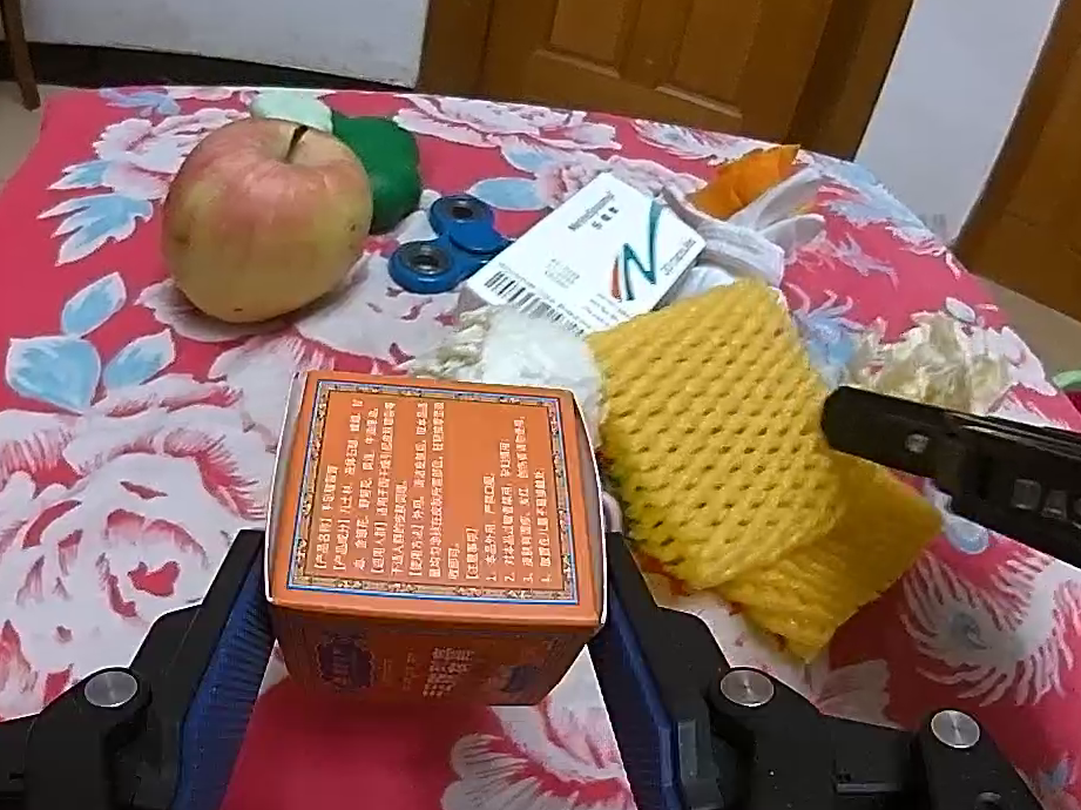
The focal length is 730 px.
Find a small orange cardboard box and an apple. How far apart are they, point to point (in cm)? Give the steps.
Small orange cardboard box: at (437, 519), depth ≈ 10.5 cm
Apple: at (267, 206), depth ≈ 21.8 cm
Gap across the image ≈ 8.9 cm
Depth gap = 21.8 − 10.5 = 11.3 cm
Straight-line distance = √(gap across the image² + depth gap²) = √(8.9² + 11.3²) = 14.4 cm
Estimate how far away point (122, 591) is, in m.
0.17
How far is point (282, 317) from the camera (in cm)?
25.7
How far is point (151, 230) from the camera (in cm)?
29.5
